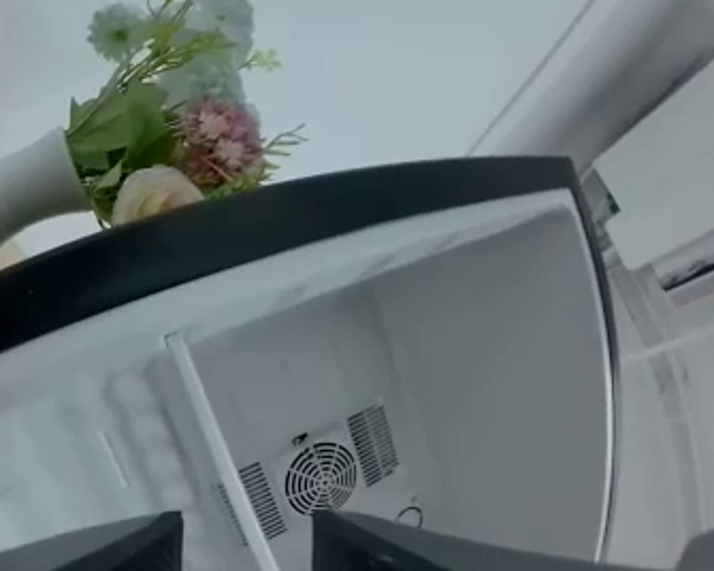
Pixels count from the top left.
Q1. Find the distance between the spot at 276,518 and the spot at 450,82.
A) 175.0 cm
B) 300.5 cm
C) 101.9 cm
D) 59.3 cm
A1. C

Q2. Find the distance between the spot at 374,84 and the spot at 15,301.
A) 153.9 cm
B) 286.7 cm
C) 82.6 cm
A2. C

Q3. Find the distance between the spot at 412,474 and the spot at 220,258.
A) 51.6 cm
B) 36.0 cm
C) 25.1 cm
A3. B

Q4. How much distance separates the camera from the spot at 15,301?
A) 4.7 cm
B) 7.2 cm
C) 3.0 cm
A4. A

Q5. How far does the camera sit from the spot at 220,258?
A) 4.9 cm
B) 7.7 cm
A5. B

